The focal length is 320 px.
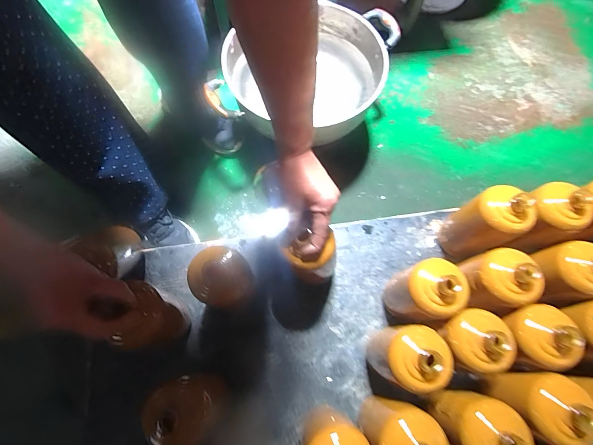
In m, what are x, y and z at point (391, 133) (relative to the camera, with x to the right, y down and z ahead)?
(0.247, -0.230, 0.831)

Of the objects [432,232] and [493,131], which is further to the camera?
[493,131]

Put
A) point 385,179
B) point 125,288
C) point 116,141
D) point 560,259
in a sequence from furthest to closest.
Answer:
point 385,179
point 116,141
point 560,259
point 125,288

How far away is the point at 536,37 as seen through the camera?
98.6cm

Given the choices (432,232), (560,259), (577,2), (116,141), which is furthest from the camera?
(577,2)

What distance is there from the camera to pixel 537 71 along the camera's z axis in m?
0.89

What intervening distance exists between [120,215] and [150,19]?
345 mm

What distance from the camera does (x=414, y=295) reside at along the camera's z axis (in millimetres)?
437

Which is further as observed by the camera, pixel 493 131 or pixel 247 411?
pixel 493 131

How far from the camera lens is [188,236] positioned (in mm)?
688

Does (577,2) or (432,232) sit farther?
(577,2)

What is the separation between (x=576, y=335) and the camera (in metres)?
0.39

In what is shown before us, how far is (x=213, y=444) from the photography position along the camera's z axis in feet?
1.64

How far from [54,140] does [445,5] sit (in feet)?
3.41

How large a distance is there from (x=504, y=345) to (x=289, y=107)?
371 millimetres

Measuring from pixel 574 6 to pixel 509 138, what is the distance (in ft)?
1.84

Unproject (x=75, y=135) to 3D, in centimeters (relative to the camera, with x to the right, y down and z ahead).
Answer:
(-30.6, -12.0, 44.2)

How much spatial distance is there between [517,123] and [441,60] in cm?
27.4

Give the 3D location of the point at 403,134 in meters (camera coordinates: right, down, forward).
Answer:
(0.276, -0.226, 0.826)

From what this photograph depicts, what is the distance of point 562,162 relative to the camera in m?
0.81

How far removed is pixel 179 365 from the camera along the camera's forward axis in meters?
0.52

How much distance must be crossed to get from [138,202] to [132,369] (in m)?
0.29

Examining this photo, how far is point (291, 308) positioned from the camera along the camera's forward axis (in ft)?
2.52
